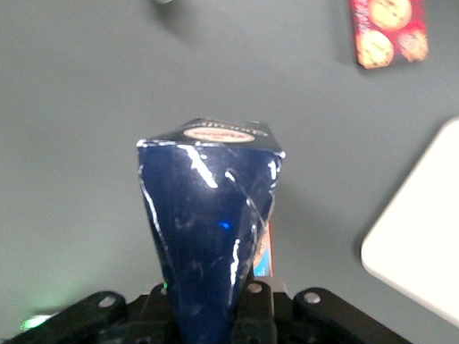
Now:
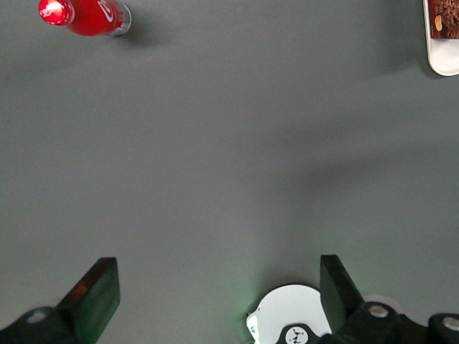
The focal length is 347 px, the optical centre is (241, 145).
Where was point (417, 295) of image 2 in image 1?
out of view
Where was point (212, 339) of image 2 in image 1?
out of view
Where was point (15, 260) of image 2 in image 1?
out of view
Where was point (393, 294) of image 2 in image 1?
out of view
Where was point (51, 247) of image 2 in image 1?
out of view
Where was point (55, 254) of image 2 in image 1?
out of view
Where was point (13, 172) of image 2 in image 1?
out of view
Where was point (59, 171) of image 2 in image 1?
out of view
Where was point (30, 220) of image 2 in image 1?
out of view
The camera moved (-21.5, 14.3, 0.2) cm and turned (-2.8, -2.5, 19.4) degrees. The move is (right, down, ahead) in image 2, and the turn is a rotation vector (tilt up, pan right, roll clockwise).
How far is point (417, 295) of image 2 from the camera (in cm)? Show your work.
In image 1: out of view, so can't triangulate
Depth by eye: about 67.5 cm
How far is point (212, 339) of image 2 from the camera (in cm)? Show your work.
In image 1: out of view, so can't triangulate
Depth by eye: about 71.6 cm
